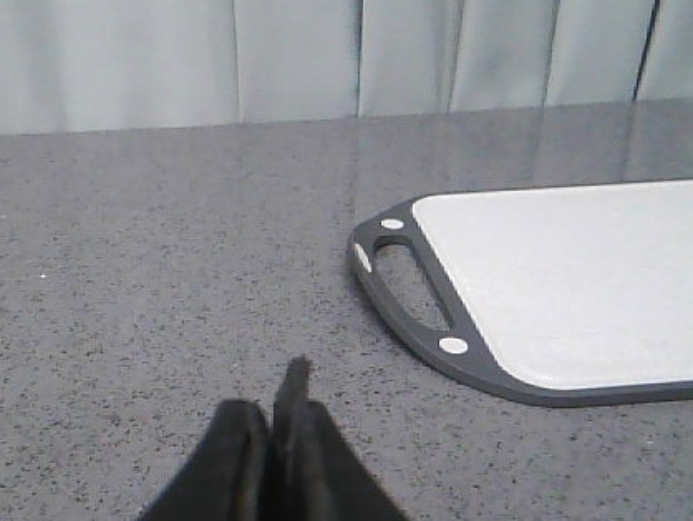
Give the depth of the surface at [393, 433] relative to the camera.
Approximately 38.2cm.
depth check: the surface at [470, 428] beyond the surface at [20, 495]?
Yes.
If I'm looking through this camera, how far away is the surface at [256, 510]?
Approximately 9.9cm.
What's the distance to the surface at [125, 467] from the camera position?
Approximately 35.5cm.
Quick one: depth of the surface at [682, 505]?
Approximately 35.1cm.
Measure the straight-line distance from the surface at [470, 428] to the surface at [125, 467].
Approximately 16.0cm.
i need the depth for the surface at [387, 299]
Approximately 46.0cm.
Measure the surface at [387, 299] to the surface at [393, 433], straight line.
Approximately 9.8cm.
